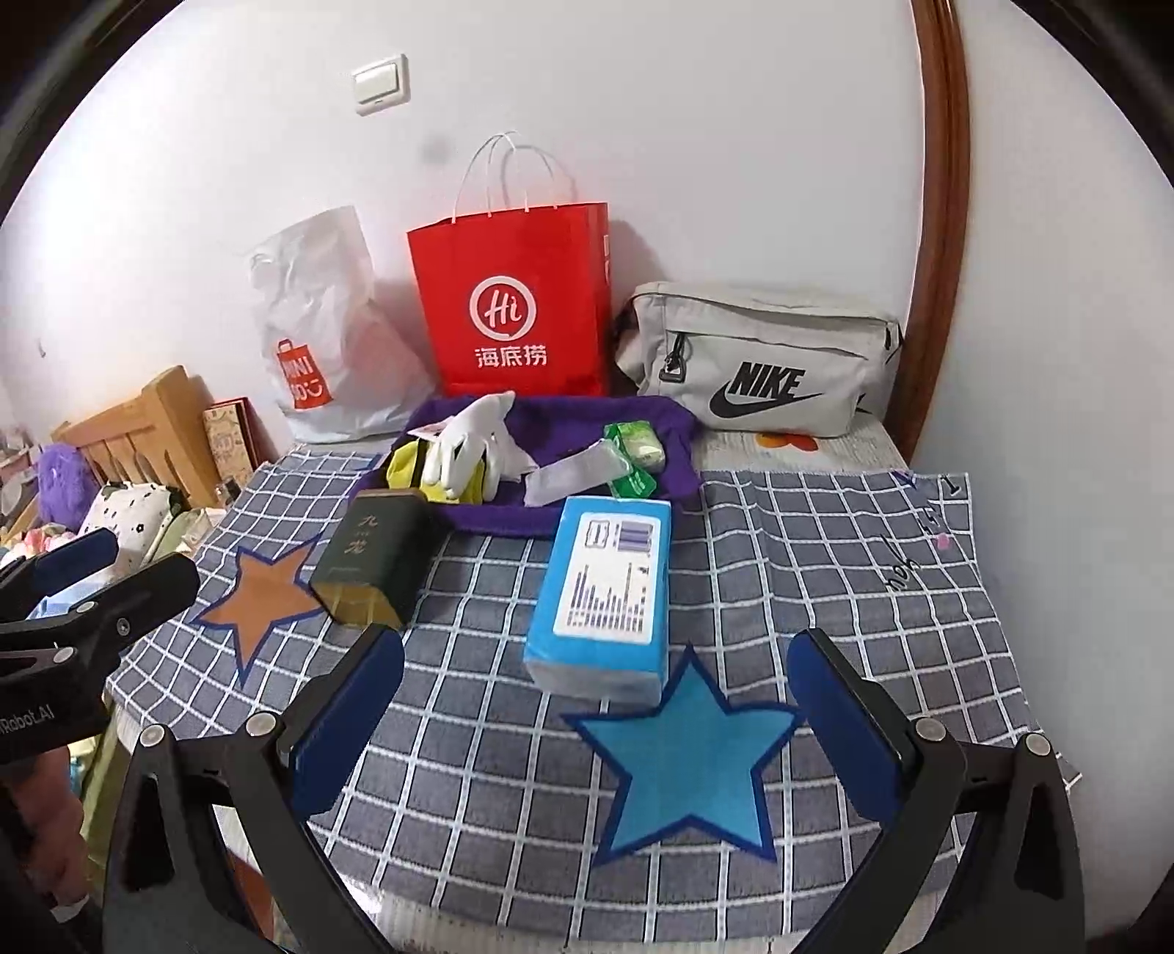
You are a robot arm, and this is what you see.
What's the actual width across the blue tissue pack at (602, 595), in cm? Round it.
Just about 9 centimeters.
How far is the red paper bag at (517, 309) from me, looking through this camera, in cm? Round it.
It's about 50 centimeters away.
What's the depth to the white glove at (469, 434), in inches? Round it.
It's about 17 inches away.
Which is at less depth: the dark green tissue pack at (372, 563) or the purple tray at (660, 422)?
The dark green tissue pack is closer to the camera.
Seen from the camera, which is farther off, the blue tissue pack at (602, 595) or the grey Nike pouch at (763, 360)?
The more distant is the grey Nike pouch.
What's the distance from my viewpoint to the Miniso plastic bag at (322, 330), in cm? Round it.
I'd estimate 45 centimeters.
